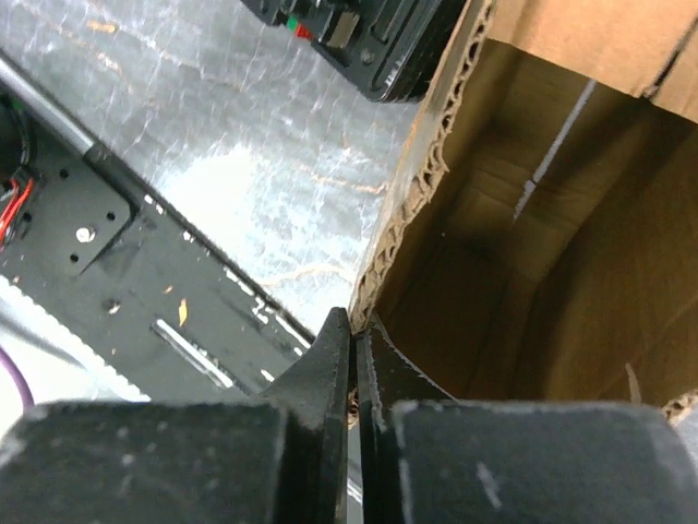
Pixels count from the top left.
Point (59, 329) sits 34 cm from the camera.
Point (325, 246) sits 33 cm from the camera.
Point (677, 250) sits 15 cm from the camera.
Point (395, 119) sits 31 cm from the camera.
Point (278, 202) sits 32 cm from the camera.
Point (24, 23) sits 30 cm from the camera.
